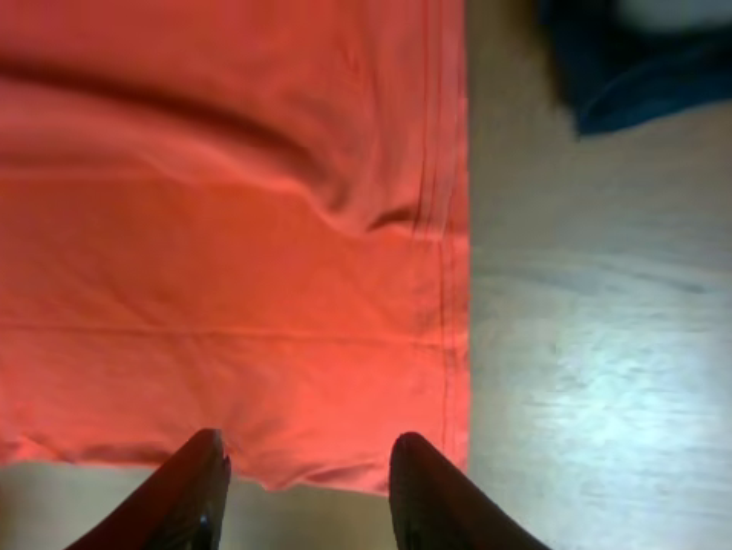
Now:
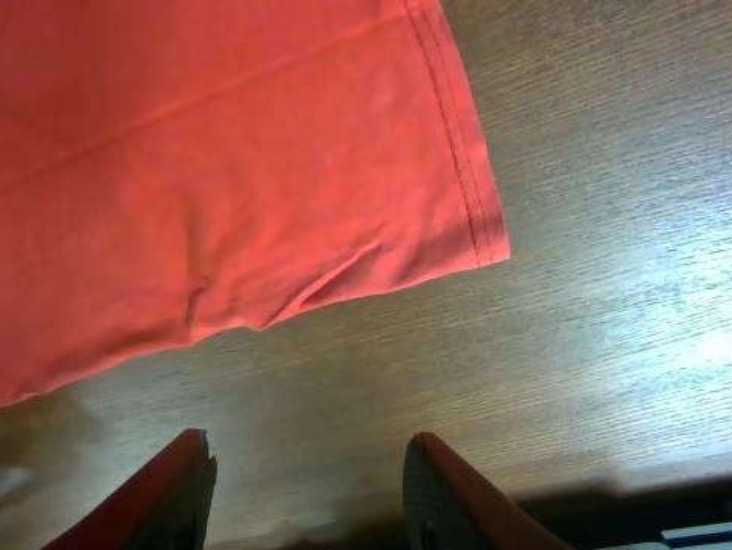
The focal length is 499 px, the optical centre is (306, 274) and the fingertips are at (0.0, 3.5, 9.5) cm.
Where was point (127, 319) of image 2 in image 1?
[165, 444]
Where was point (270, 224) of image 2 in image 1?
[296, 426]
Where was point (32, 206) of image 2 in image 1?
[111, 348]
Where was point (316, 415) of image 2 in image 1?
[297, 549]
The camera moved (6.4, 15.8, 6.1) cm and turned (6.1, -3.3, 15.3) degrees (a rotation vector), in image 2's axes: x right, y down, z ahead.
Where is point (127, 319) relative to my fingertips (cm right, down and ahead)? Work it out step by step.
Same point in image 1: (165, 444)
Lens distortion: small
Without the rotation = (165, 444) rotated by (-6.1, 3.3, -15.3) degrees = (248, 532)
Shift in y = 532 - 319 = 213 px
Pixels from centre = 532 - 274 = 258 px
Depth = (focal length * move down - pixels from centre * move ahead) / shift = (499 * 15.8 - 258 * 6.1) / 213 = (7884.2 - 1573.8) / 213 = 6310.4 / 213 = 29.6 cm
Right of the camera = (x - centre x) * depth / focal length = (127 - 306) * 29.6 / 499 = -10.6 cm
Down from the camera = (y - centre y) * depth / focal length = (319 - 274) * 29.6 / 499 = 2.7 cm
Offset = (right, down, depth) - fingertips = (-10.6, 2.7, 29.6) - (0.0, 3.5, 9.5) = (-10.6, -0.8, 20.1) cm
Between the fingers? no
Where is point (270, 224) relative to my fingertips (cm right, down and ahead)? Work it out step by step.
Same point in image 1: (296, 426)
Lens distortion: small
Without the rotation = (296, 426) rotated by (-6.1, 3.3, -15.3) degrees = (374, 479)
Shift in y = 479 - 224 = 255 px
Pixels from centre = 479 - 274 = 205 px
Depth = (focal length * move down - pixels from centre * move ahead) / shift = (499 * 15.8 - 205 * 6.1) / 255 = (7884.2 - 1250.5) / 255 = 6633.7 / 255 = 26.0 cm
Right of the camera = (x - centre x) * depth / focal length = (270 - 306) * 26.0 / 499 = -1.9 cm
Down from the camera = (y - centre y) * depth / focal length = (224 - 274) * 26.0 / 499 = -2.6 cm
Offset = (right, down, depth) - fingertips = (-1.9, -2.6, 26.0) - (0.0, 3.5, 9.5) = (-1.9, -6.1, 16.5) cm
Between the fingers? no
